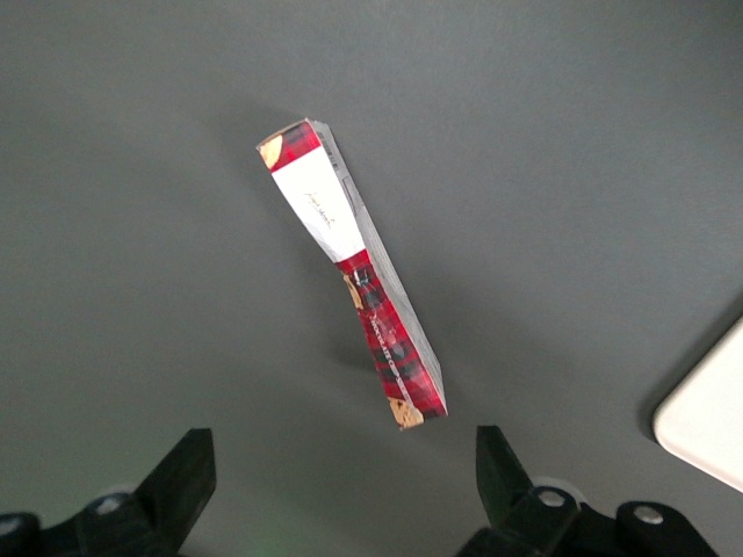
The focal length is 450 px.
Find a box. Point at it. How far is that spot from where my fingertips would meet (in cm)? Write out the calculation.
Where the fingertips would meet: at (341, 428), depth ≈ 16.3 cm
Box: at (354, 273), depth ≈ 30.7 cm
Ahead = object depth - fingertip depth = 30.7 - 16.3 = 14.4 cm
Right of the fingertips ≈ -0.2 cm
Down from the fingertips ≈ -6.0 cm
Total distance = √(ahead² + right² + down²) = √(14.4² + (-0.2)² + (-6.0)²) = 15.6 cm
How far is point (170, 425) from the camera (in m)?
0.478
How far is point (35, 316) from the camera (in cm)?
45.2
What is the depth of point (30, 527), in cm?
9.7
